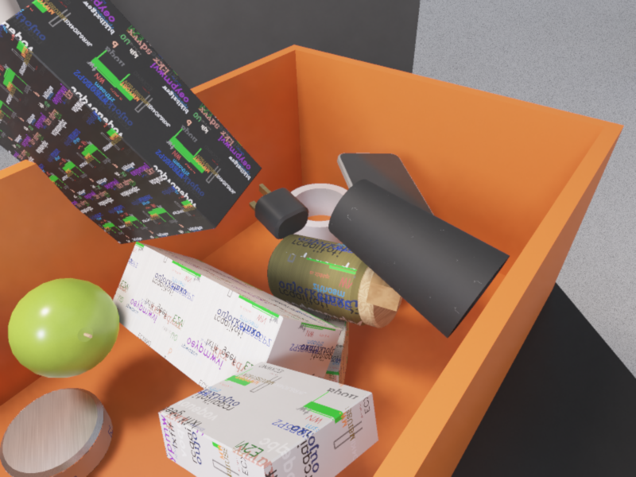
> Next: depth of the plug near [280, 211] minus depth of the box near [216, 319].
10.0 cm farther.
> Camera-to-point [337, 371] range?
Maybe 40.2 cm.
> Find the distance between the jar near [324, 280] and the camera.
Close to 40.9 cm.
> How far into the scene is the cup near [416, 253], counting from the camera?
Estimated at 30.6 cm.
> How far from the camera would you say point [483, 192] is?
Depth: 54.7 cm.
> Do you think point [36, 258] or point [292, 172] is closer to the camera?
Point [36, 258].
> What is the true 3D distance from the jar near [324, 280] to the plug near [280, 211]?
Best guess: 8.4 cm.
> Point [80, 29] — depth?
About 27.0 cm.
